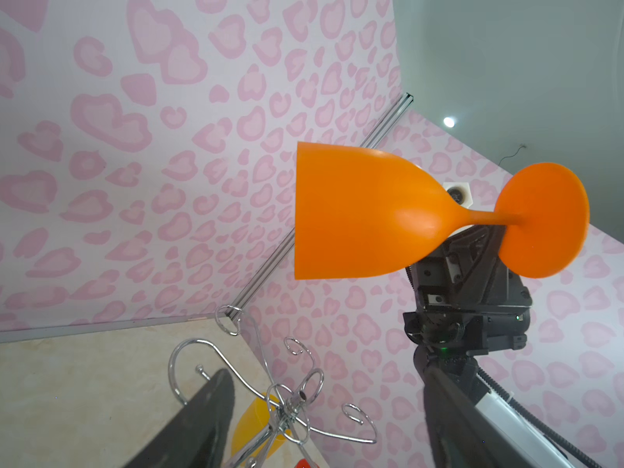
Which one's further back, the point at column 263, row 142 or the point at column 366, row 170?
Options: the point at column 263, row 142 | the point at column 366, row 170
Answer:
the point at column 263, row 142
For the point at column 387, row 436 and the point at column 472, row 382, how much farther from the camera is the first?
Options: 206 mm | 99 mm | 429 mm | 895 mm
Answer:
429 mm
is the point at column 511, row 59 behind the point at column 329, row 126 depth-wise
Options: Yes | No
Answer:
Yes
What's the camera's distance to the point at column 261, row 192?
Options: 433 mm | 264 mm | 709 mm | 161 mm
Answer:
709 mm
How far is the point at column 511, row 59 to the point at column 329, row 126?
Options: 1231 mm | 2434 mm | 1731 mm | 875 mm
Answer:
1731 mm
